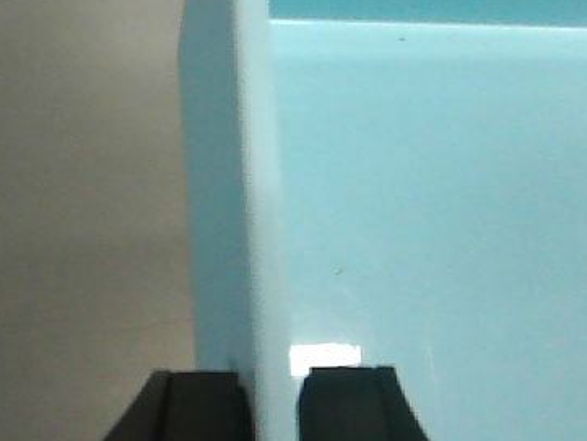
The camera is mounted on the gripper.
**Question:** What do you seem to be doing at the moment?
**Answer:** Gripping or reaching for a container's wall

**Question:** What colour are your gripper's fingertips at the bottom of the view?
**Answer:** They are black.

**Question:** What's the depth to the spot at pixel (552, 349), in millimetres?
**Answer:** 208

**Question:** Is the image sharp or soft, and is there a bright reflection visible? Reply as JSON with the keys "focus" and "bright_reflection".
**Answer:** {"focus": "soft", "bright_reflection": true}

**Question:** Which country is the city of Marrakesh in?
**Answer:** Marrakesh is in Morocco.

